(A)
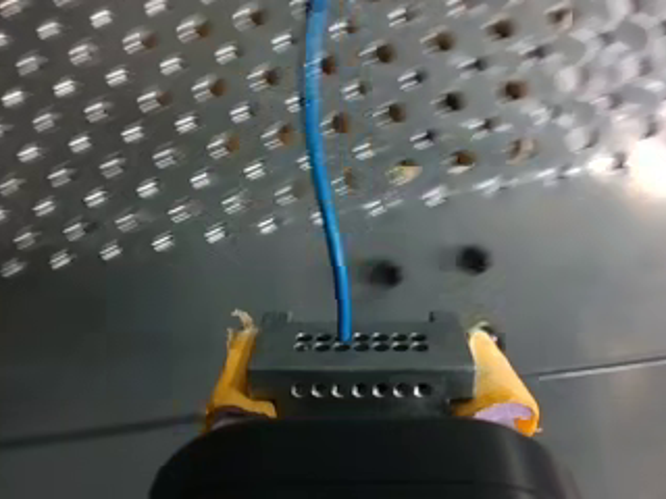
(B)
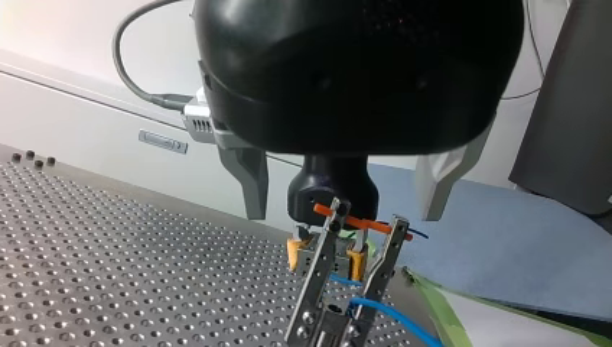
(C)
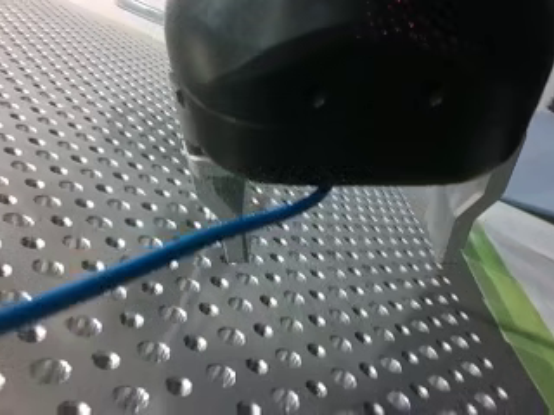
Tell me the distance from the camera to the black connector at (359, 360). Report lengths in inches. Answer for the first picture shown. 4.3
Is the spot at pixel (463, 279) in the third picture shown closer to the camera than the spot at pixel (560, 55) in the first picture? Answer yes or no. No.
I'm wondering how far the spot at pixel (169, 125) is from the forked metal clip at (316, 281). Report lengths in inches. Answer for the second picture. 39.0
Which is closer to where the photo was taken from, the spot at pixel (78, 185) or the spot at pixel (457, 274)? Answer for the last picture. spot at pixel (78, 185)
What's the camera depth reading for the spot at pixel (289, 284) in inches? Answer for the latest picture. 8.6
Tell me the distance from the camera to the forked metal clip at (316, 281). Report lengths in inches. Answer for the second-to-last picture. 6.7
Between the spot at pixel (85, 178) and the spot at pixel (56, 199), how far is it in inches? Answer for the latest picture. 1.1
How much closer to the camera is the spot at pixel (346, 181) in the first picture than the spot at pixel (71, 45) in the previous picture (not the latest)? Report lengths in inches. 39.1
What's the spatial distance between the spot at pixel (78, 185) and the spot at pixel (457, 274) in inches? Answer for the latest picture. 8.7
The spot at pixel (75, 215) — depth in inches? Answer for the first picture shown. 9.1
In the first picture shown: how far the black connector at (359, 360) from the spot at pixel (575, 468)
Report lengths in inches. 6.1
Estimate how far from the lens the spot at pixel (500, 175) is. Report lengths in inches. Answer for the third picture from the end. 8.4
